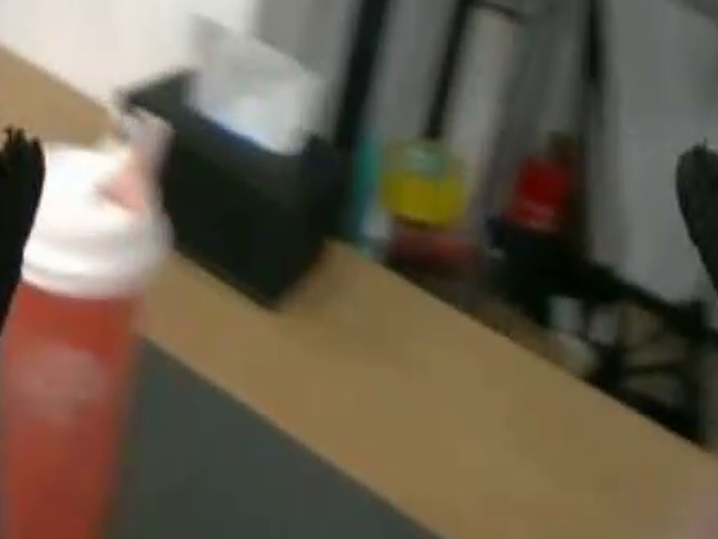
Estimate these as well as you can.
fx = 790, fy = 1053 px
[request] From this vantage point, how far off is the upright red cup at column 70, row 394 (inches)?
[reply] 15.2 in
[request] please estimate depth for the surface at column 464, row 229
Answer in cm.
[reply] 111.3 cm
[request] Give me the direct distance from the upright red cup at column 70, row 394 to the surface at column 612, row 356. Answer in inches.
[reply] 78.2 in
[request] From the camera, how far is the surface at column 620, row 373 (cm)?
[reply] 219.3 cm
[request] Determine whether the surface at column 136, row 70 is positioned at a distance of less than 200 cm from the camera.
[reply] yes
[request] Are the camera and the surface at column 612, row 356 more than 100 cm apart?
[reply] yes
